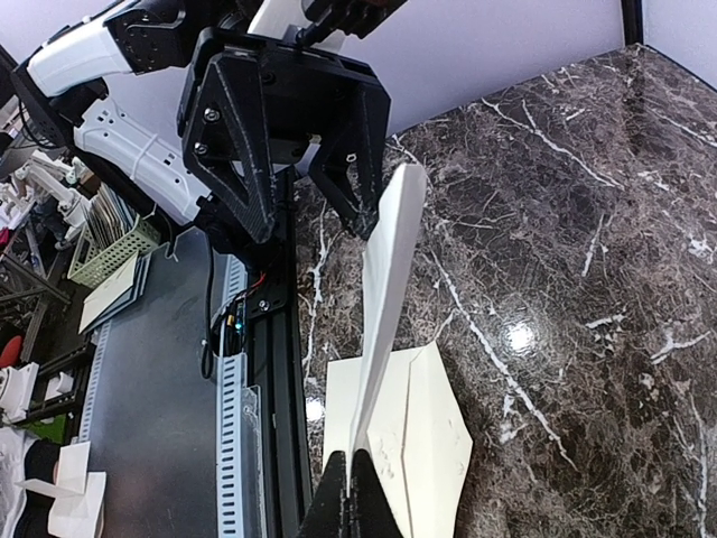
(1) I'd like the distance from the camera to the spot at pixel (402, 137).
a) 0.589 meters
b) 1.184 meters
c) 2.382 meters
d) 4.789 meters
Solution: a
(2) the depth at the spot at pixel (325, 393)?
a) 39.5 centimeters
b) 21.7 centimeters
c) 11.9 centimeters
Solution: a
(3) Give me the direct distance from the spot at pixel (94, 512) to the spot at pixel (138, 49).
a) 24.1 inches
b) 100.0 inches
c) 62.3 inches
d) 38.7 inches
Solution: a
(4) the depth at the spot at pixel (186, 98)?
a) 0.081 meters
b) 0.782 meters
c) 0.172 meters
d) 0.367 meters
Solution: c
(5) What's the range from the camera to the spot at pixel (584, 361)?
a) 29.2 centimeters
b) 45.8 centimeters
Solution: a
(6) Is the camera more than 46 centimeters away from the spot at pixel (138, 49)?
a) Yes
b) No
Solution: b
